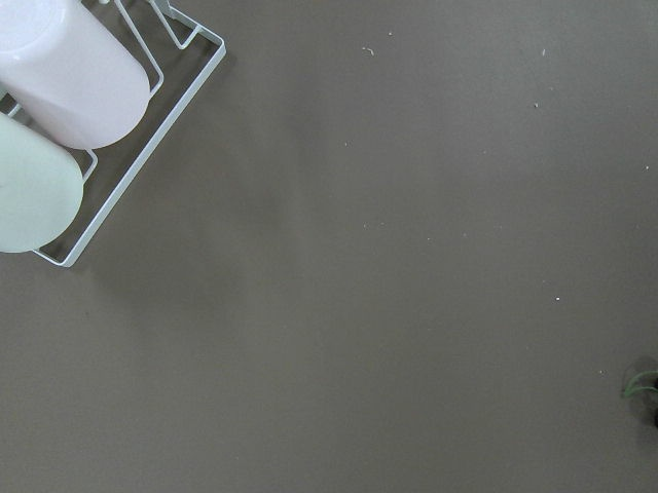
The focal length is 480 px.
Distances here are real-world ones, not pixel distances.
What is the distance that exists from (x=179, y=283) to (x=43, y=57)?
0.19 m

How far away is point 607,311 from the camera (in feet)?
1.35

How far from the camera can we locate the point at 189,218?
0.39m

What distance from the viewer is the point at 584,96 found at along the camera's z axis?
0.44m

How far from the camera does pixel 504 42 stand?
1.453 ft

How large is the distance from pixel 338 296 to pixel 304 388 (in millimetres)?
77

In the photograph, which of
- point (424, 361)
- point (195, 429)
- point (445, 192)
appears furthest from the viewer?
point (445, 192)

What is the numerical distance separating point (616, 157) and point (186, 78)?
1.277 feet

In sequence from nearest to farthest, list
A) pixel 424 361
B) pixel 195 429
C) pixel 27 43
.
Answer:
pixel 27 43
pixel 195 429
pixel 424 361

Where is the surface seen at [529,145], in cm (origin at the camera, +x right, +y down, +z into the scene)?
(18.0, -9.3, 42.9)

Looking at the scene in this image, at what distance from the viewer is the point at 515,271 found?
1.339 ft

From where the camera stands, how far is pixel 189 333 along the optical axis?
1.226 ft

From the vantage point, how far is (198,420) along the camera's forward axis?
0.36 meters

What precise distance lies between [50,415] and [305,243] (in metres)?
0.23

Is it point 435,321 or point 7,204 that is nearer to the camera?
point 7,204

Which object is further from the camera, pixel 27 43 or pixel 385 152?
pixel 385 152

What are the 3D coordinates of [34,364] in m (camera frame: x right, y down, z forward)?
(-0.222, 0.087, 0.359)

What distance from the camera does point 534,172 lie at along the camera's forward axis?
1.394 feet

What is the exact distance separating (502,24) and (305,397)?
1.247 feet

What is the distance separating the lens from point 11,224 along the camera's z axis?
26.6 centimetres

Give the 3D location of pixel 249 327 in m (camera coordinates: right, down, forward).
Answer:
(-0.063, 0.062, 0.379)

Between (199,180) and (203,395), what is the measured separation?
0.564ft

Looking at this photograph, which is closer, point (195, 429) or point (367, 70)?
point (195, 429)
